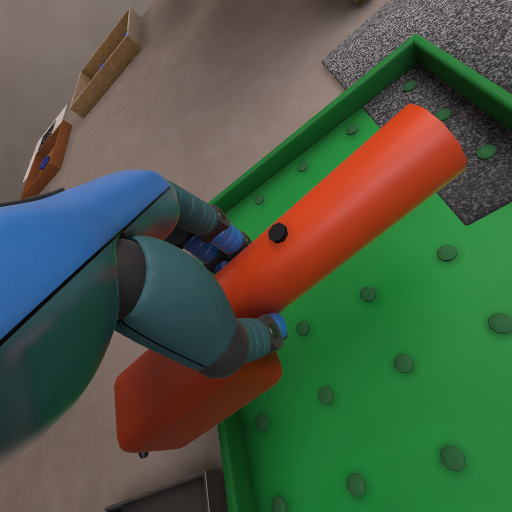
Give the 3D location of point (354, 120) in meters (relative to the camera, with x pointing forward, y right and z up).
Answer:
(0.306, 0.095, 0.131)

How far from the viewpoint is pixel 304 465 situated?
0.691 ft

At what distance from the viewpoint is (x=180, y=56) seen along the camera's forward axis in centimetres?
72.0

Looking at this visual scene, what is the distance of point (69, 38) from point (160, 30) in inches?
61.04

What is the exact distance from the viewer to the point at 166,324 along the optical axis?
86 millimetres

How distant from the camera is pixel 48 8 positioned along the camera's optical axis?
1.857 meters

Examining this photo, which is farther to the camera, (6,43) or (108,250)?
(6,43)

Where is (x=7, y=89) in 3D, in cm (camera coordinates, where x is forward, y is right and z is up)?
(212.1, -166.3, 111.5)

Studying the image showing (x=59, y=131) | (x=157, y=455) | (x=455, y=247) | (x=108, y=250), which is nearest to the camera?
(x=108, y=250)

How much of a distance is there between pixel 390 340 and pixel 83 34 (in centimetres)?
257.0

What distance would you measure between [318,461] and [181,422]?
0.106m

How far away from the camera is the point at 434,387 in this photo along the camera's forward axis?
0.603ft

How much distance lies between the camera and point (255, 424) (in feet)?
0.789

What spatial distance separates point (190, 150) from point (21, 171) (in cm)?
279.2

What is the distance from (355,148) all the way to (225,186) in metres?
0.172

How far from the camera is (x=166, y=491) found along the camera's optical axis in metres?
0.270

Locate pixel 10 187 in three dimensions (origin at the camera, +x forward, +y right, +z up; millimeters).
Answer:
(2658, -2060, 575)

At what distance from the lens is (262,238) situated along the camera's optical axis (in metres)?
0.161

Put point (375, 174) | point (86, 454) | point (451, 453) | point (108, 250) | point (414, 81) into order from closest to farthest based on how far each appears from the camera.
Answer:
1. point (108, 250)
2. point (375, 174)
3. point (451, 453)
4. point (414, 81)
5. point (86, 454)

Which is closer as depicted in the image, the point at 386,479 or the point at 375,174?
the point at 375,174

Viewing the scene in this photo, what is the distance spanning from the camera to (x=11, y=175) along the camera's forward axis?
2.581m

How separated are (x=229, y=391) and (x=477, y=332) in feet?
0.474

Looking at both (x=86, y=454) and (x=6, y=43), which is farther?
(x=6, y=43)
